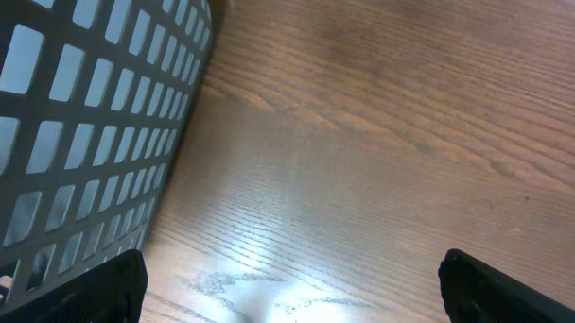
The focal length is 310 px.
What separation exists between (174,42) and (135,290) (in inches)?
7.78

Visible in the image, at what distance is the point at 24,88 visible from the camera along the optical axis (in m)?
0.126

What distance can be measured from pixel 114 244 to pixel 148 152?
3.27 inches

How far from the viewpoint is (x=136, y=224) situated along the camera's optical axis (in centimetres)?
29.7

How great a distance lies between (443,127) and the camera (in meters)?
0.334

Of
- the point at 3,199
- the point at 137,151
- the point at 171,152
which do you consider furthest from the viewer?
the point at 171,152

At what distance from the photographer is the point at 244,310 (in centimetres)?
36.2

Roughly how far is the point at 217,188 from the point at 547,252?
0.371 m

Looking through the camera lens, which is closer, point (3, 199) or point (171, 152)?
point (3, 199)

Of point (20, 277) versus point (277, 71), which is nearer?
point (20, 277)

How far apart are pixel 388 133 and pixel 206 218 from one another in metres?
0.230

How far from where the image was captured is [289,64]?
13.59 inches

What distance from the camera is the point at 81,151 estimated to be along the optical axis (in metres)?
0.173

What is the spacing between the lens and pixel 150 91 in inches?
8.85

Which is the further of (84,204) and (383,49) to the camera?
(383,49)

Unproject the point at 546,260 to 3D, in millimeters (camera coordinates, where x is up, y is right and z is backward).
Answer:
(-108, 282, -330)

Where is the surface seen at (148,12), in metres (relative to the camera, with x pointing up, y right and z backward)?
(0.093, -0.087, -0.191)

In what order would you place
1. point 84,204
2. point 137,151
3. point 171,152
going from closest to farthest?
point 84,204 < point 137,151 < point 171,152

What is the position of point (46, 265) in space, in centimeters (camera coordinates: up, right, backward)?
(-6.0, -13.8, -17.5)

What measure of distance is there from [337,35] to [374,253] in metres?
0.248

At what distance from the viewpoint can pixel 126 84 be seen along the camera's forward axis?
0.630ft

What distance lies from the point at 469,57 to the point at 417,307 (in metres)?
0.284

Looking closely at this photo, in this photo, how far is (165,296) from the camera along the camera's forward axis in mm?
370
